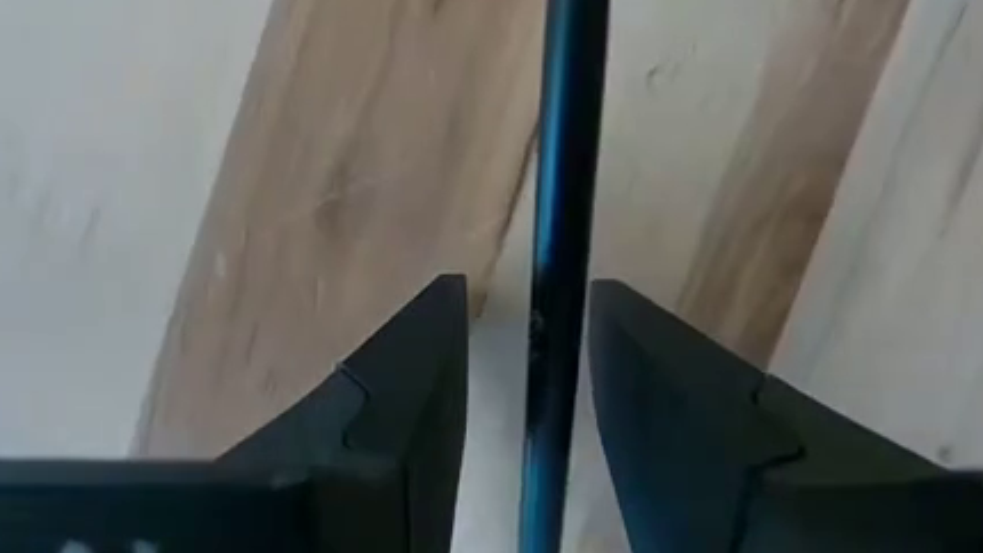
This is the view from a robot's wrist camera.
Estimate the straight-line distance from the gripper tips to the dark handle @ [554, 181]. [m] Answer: 0.027 metres
